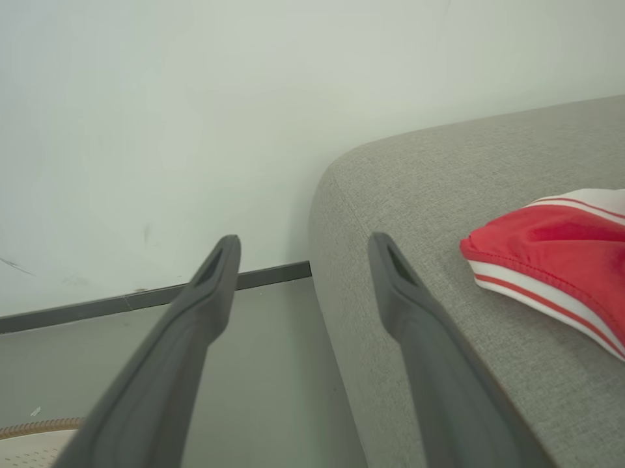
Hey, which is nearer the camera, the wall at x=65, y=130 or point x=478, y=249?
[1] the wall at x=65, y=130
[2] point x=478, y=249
2
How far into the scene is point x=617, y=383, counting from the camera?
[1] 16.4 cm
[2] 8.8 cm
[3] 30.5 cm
1
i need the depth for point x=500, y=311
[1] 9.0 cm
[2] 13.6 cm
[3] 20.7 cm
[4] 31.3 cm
3
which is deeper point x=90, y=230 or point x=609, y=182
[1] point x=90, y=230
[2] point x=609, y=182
1
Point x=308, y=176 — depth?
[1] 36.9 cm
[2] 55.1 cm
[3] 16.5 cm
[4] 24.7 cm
2
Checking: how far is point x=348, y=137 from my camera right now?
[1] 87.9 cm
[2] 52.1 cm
2
